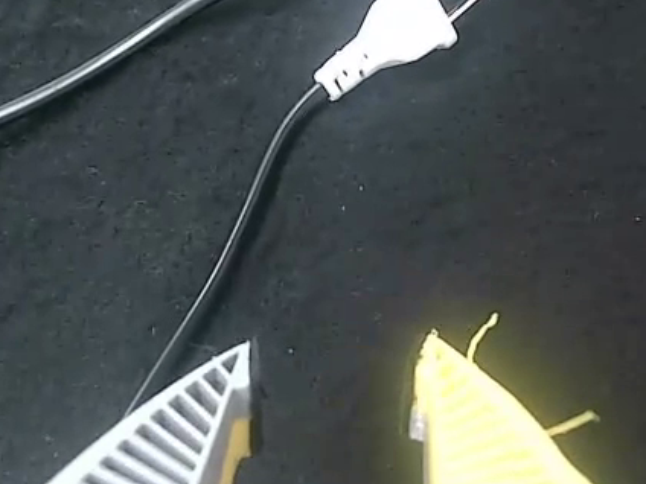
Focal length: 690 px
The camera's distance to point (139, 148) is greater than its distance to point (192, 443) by 0.08 m.
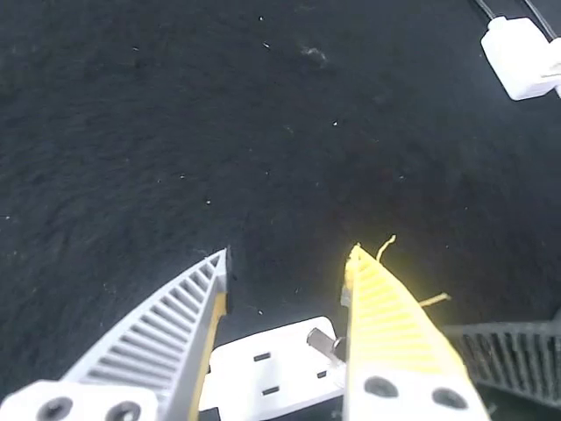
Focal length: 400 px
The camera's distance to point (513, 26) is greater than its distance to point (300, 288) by 0.08 m.
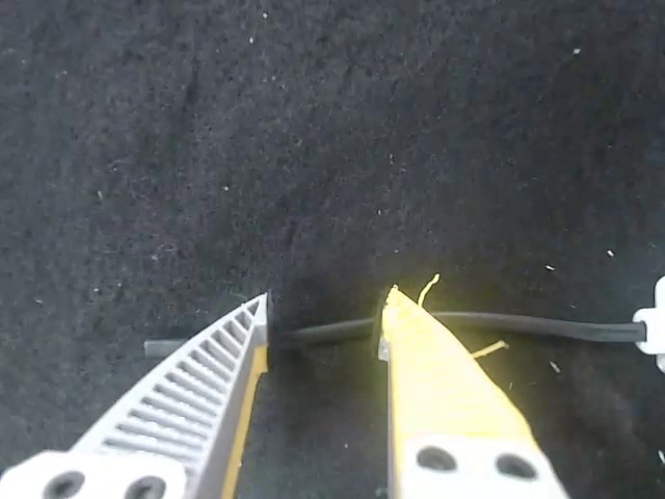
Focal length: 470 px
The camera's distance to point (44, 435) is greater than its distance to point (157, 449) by 0.05 m.
